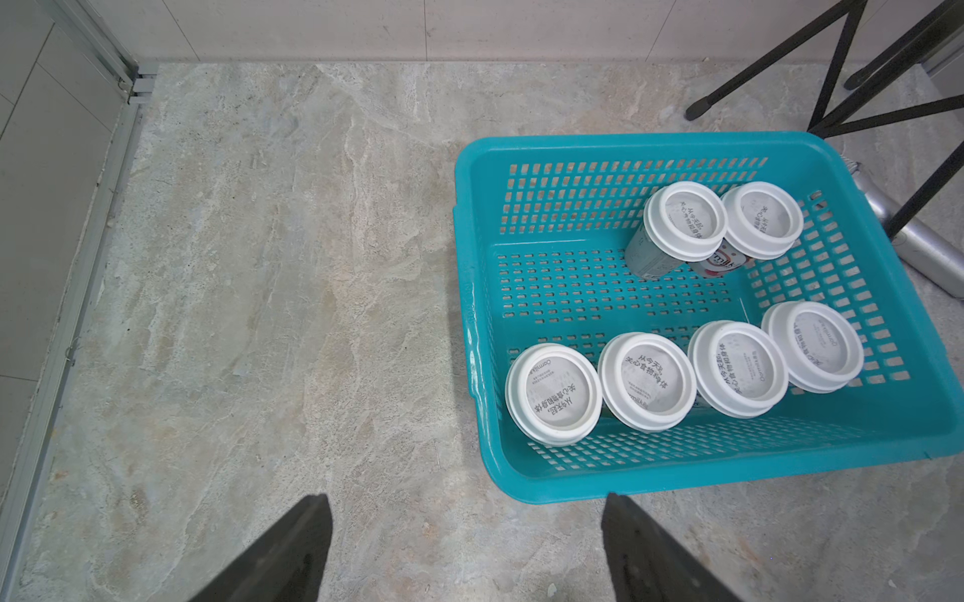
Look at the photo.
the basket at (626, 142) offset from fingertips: Right by 0.135 m; up by 0.081 m; forward by 0.258 m
